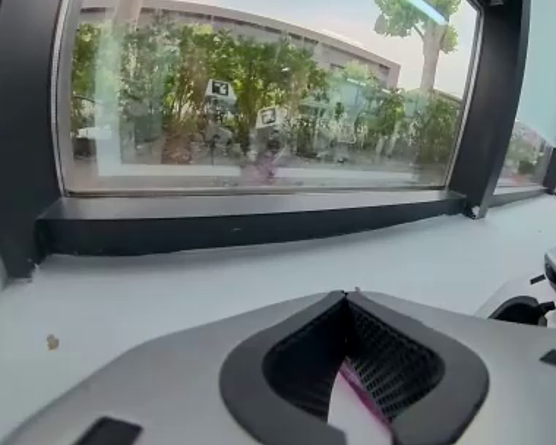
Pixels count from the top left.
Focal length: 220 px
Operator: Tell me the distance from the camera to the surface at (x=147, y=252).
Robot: 29.7cm
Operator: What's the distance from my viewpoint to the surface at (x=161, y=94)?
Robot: 29.4cm
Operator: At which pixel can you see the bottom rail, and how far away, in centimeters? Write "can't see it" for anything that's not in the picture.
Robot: (x=253, y=221), 31.9cm
